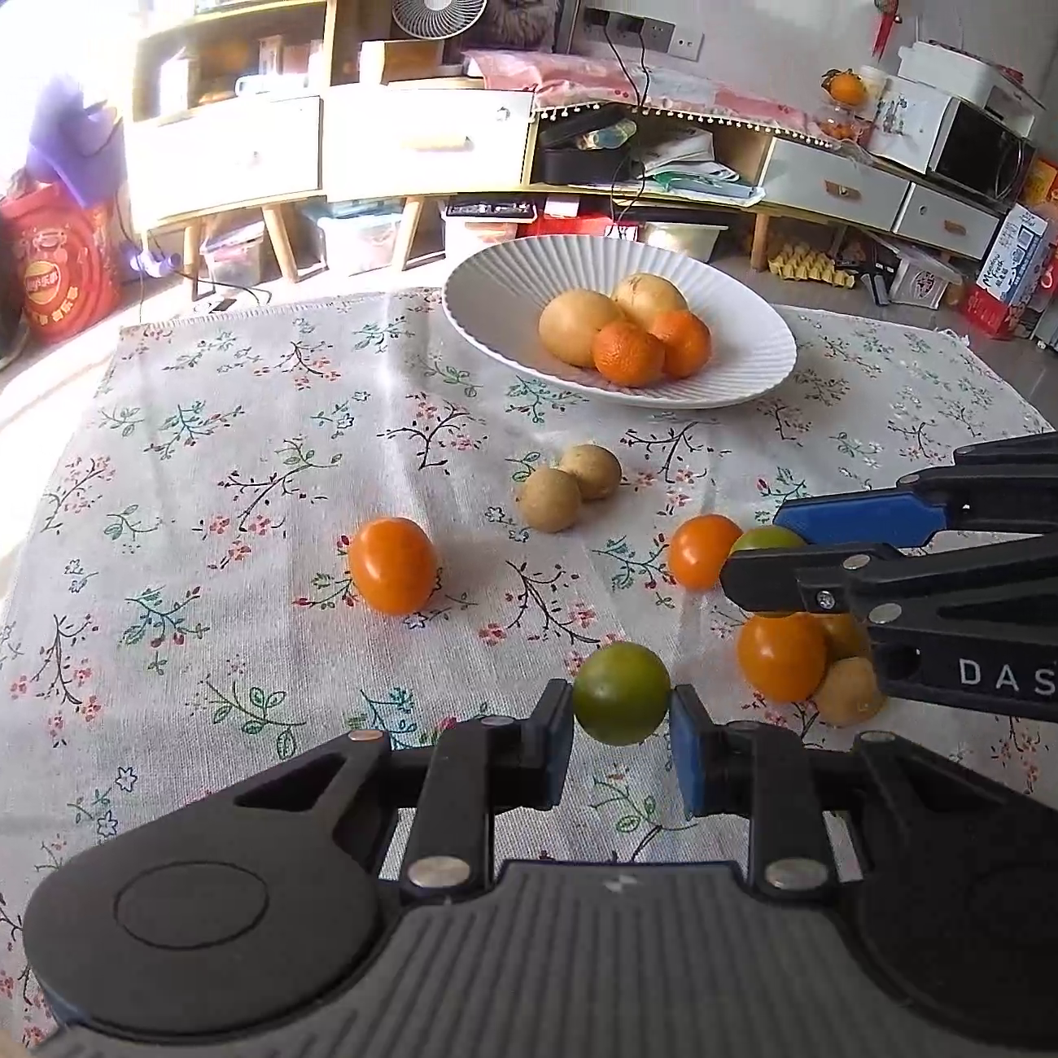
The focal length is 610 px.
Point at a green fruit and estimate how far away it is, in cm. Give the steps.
Pixel: (620, 692)
Edges: (622, 642), (622, 745)
Apparent size = 745 - 642 = 103 px
Actual size ≈ 2.6 cm
Distance = focal length · actual size / apparent size = 610 · 2.6 / 103 = 15.4 cm
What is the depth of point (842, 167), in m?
1.153
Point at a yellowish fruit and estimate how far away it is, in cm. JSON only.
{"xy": [850, 692], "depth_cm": 20.6}
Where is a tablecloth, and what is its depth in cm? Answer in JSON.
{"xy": [232, 489], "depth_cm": 22.8}
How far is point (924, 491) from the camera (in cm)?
16.0
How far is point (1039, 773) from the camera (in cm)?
20.9
